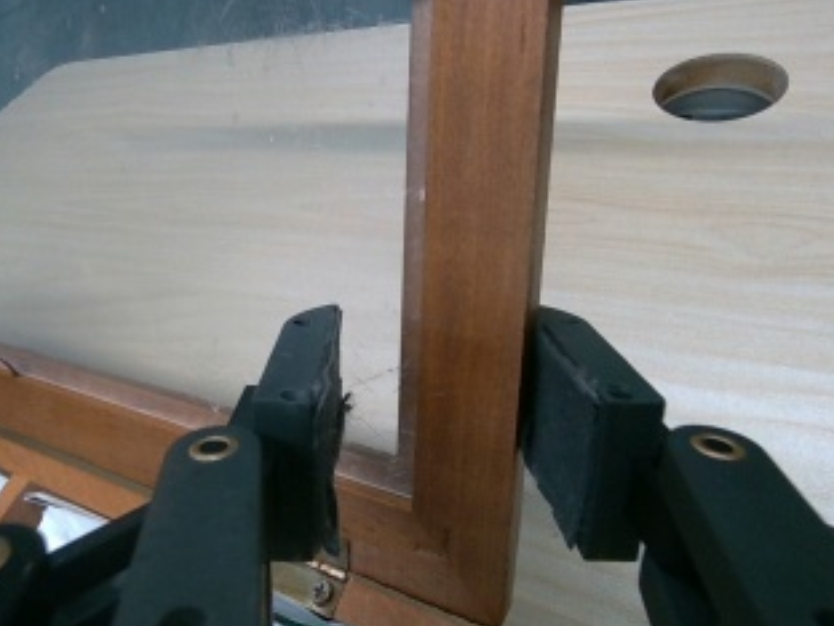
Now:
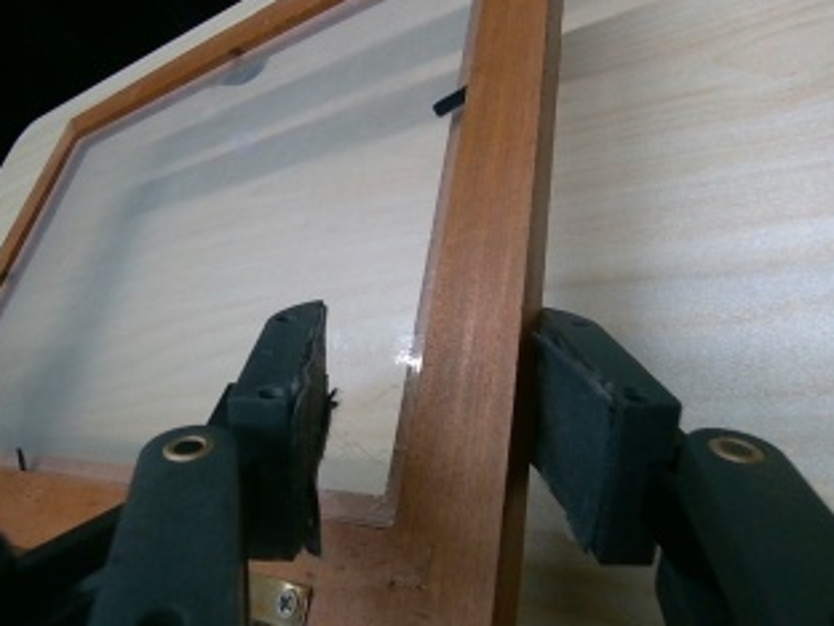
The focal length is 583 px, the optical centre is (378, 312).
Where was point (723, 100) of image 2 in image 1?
[710, 258]
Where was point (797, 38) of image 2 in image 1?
[770, 233]
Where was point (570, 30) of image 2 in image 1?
[606, 167]
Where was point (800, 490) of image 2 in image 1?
on the gripper
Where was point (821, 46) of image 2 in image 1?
[784, 244]
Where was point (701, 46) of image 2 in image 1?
[702, 214]
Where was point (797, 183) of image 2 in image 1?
[750, 334]
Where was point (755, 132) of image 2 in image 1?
[728, 289]
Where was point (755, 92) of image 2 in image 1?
[734, 260]
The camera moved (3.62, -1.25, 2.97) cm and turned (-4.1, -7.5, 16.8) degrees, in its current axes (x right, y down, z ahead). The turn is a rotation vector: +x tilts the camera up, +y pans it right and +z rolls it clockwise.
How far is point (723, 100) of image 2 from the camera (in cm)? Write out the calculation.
In image 1: (710, 258)
Lens distortion: small
Corrected for the turn = (710, 258) rotated by (4.1, 7.5, -16.8) degrees = (785, 94)
Parallax in x = 785 - 723 = 62 px
Pixels from centre = 785 - 378 = 407 px
Depth = (focal length × move right - pixels from centre × move ahead) / parallax = (583 × 3.62 - 407 × 2.97) / 62 = (2110.46 - 1208.79) / 62 = 901.67 / 62 = 14.5 cm
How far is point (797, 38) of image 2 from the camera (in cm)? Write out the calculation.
In image 1: (770, 233)
Lens distortion: small
Corrected for the turn = (770, 233) rotated by (4.1, 7.5, -16.8) degrees = (848, 44)
Parallax in x = 848 - 797 = 51 px
Pixels from centre = 848 - 378 = 470 px
Depth = (focal length × move right - pixels from centre × move ahead) / parallax = (583 × 3.62 - 470 × 2.97) / 51 = (2110.46 - 1395.9) / 51 = 714.56 / 51 = 14.0 cm
